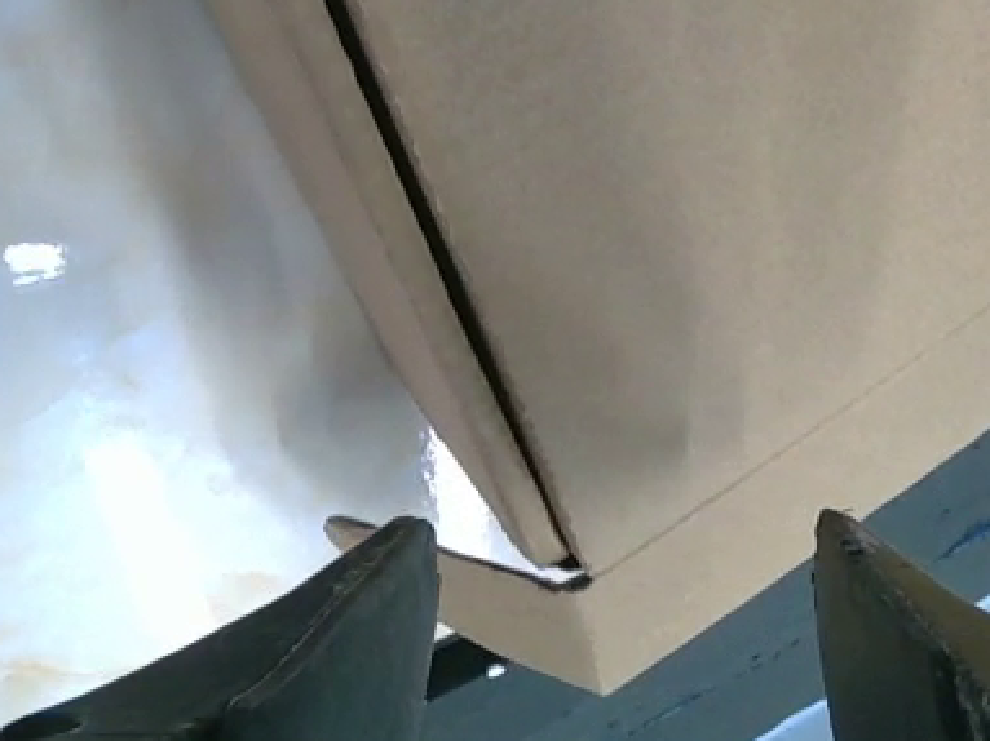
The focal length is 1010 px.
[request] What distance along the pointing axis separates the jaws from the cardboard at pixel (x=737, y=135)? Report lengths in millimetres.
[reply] Roughly 22 millimetres.
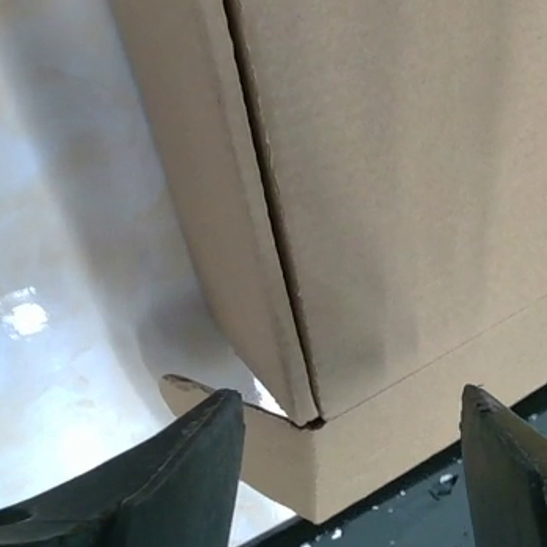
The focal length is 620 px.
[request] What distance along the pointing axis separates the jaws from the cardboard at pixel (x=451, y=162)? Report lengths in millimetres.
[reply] Roughly 34 millimetres.
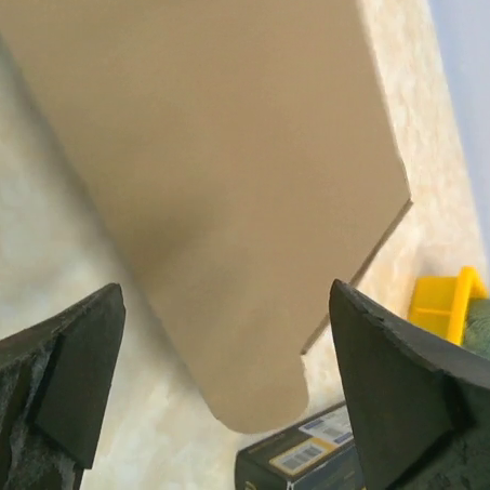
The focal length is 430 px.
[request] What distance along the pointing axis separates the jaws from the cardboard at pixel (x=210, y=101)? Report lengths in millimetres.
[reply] Roughly 94 millimetres.
